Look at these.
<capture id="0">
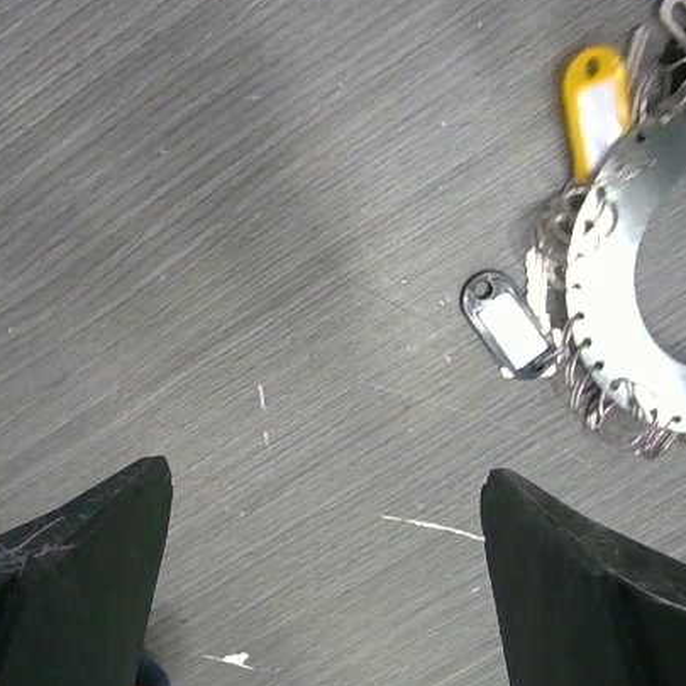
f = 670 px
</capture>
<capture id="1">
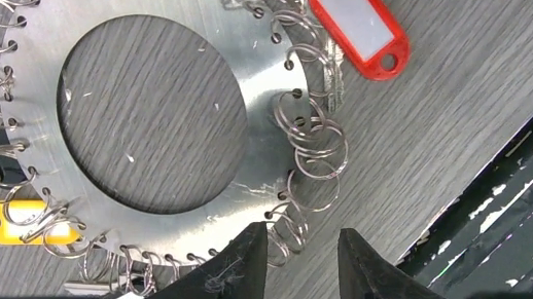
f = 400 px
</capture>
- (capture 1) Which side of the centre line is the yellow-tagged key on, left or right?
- left
